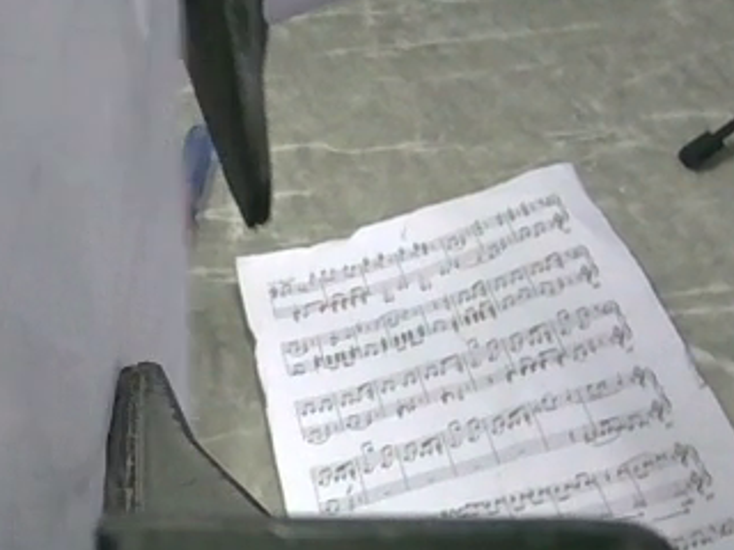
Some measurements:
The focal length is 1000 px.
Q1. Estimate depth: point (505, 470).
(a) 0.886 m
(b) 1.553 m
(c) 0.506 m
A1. c

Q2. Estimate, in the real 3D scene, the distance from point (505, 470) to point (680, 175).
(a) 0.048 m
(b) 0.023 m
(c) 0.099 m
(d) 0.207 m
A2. d

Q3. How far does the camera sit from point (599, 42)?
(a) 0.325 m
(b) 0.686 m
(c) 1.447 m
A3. b

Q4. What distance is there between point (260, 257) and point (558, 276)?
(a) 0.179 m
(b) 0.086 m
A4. a

